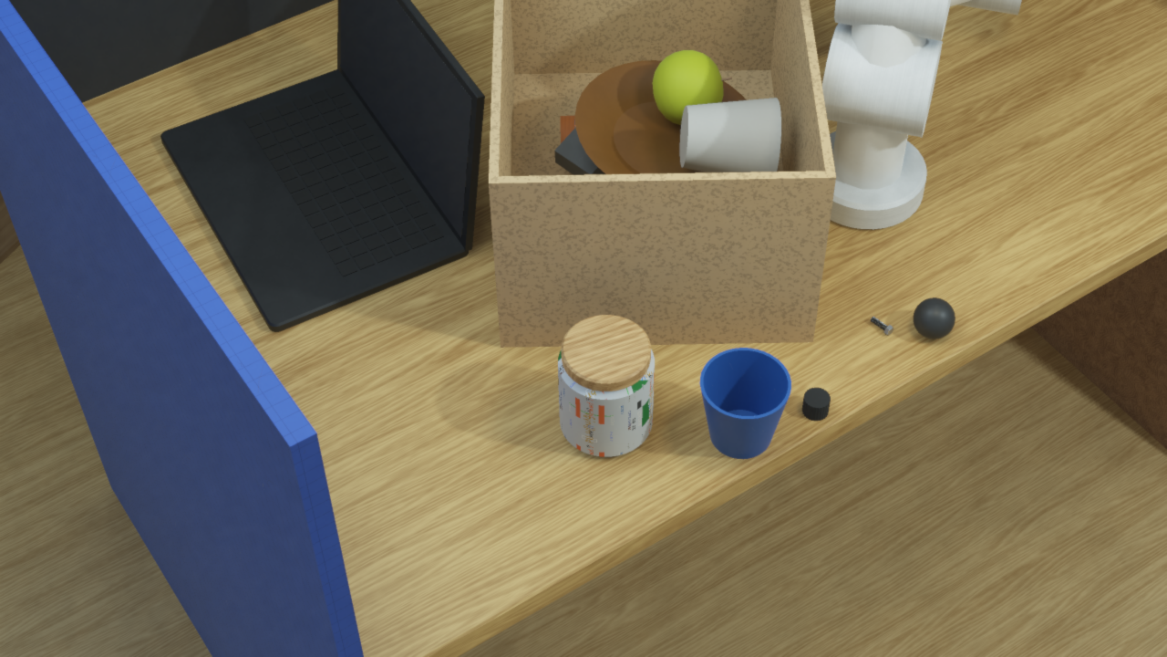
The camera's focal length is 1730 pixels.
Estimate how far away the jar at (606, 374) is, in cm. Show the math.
True size: about 12.9 cm
Edge pixels: (606, 315), (606, 456)
Apparent size = 456 - 315 = 141 px
Depth = focal length * true size / apparent size = 1730 * 12.9 / 141 = 158.3 cm
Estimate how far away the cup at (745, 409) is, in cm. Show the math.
True size: about 9.9 cm
Edge pixels: (745, 348), (745, 458)
Apparent size = 458 - 348 = 110 px
Depth = focal length * true size / apparent size = 1730 * 9.9 / 110 = 155.7 cm
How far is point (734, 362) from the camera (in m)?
1.565
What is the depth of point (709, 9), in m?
1.848
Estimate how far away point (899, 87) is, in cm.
163.4
